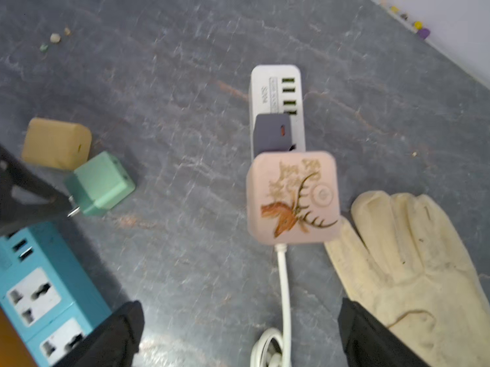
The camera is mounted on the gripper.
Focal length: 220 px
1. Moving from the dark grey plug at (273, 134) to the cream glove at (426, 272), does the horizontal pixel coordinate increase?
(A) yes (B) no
A
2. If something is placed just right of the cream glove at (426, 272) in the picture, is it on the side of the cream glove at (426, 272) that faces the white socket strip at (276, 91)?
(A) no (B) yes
A
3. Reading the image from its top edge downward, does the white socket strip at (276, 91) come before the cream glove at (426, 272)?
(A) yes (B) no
A
